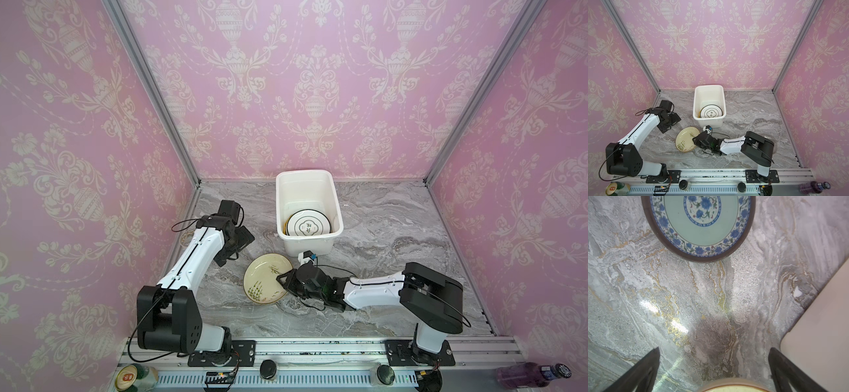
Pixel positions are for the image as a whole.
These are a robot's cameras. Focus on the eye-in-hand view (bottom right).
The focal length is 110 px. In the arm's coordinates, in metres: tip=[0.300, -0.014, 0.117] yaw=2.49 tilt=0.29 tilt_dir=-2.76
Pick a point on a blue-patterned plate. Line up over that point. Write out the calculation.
Blue-patterned plate: pixel (699, 223)
Spot straight below the gripper: (703, 307)
Error right in the image ≈ -0.004 m
Error up in the image ≈ 0.126 m
Image right, in the arm's axes = (cos(yaw), sin(yaw)) = (cos(2.49), sin(2.49)) = (-0.795, 0.606)
Image up, in the arm's axes = (-sin(yaw), cos(yaw)) = (-0.606, -0.795)
Move = error right × image right + error up × image up = -0.004 × (-0.795, 0.606) + 0.126 × (-0.606, -0.795) = (-0.073, -0.103) m
Goal = tip + move = (0.300, -0.014) + (-0.073, -0.103) = (0.227, -0.117) m
Distance to move = √((-0.073)² + (-0.103)²) = 0.126 m
Lined up before the move (within 0.02 m)? 0.126 ≥ 0.02, so no
